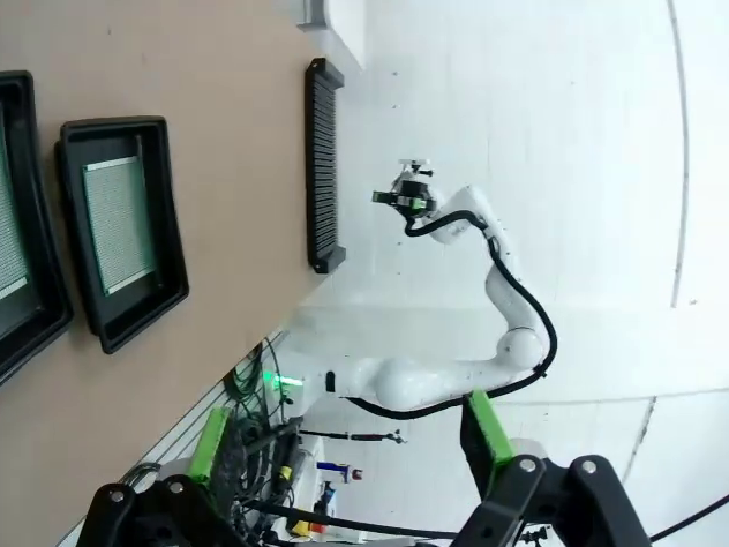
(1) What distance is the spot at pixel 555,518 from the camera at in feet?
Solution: 0.3 ft.
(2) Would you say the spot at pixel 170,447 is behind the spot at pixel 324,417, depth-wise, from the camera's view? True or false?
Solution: False.
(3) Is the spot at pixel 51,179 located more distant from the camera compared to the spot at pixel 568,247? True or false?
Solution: False.
